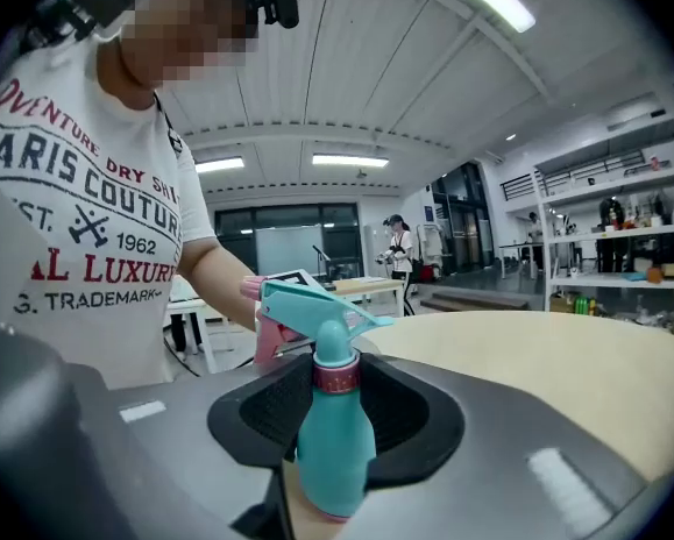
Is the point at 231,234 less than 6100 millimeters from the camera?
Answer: Yes.
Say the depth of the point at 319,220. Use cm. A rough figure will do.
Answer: 431 centimeters.
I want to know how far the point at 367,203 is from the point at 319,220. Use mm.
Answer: 1286 millimeters.
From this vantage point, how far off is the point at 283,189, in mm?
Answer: 3752 millimeters.
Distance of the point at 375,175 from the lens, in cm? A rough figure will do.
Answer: 357 centimeters.
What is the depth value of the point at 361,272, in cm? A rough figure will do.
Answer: 458 centimeters.
